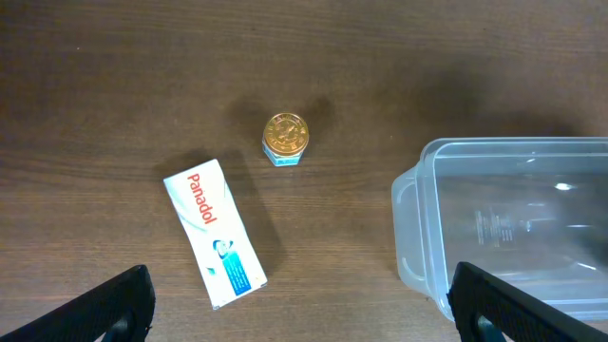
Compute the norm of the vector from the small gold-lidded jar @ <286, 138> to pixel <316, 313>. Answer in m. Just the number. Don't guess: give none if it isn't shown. 0.166
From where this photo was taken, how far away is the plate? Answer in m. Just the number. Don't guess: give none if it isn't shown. none
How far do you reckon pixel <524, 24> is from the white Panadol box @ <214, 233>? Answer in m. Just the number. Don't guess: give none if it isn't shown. 0.451
